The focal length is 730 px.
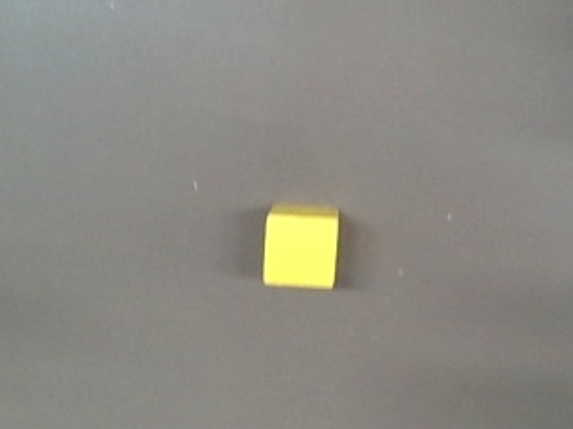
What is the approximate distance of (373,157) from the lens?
542 mm

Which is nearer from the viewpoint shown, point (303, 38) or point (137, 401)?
point (303, 38)

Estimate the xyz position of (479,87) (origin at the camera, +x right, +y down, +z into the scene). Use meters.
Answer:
(0.141, -0.093, 0.526)

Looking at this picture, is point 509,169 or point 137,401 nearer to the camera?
point 509,169

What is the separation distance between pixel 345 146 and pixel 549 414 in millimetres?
265

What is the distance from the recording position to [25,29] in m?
0.550

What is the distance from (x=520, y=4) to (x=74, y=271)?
1.279 ft

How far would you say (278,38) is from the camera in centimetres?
53.4

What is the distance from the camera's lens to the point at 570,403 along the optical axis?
0.560 meters

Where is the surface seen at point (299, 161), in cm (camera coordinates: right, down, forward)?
(1.1, -4.0, 54.8)

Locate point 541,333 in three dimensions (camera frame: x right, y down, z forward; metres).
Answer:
(0.197, 0.092, 0.552)

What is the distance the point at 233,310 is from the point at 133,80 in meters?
0.190

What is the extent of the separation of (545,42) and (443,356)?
0.248m

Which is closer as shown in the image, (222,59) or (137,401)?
(222,59)

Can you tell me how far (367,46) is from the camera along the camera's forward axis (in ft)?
1.736

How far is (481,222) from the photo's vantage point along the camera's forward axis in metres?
0.543

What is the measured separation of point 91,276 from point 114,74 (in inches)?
6.14

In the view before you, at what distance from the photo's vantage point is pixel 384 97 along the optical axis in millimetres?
534

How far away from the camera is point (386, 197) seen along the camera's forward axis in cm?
54.6

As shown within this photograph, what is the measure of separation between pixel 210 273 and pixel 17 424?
0.204 metres

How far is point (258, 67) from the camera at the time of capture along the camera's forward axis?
1.768 ft
